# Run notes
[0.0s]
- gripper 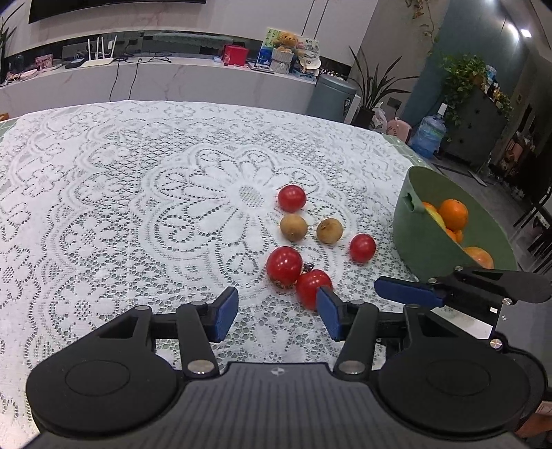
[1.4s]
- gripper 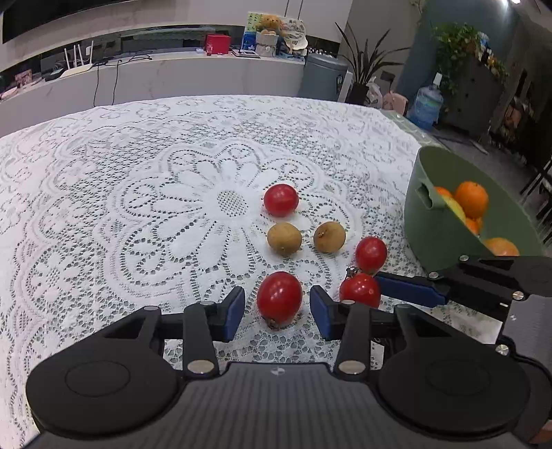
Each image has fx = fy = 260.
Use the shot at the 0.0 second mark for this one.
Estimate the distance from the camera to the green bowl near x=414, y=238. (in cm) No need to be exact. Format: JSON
{"estimate_cm": 24}
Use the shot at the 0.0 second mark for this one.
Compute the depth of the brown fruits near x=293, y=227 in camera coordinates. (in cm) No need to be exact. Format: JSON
{"estimate_cm": 24}
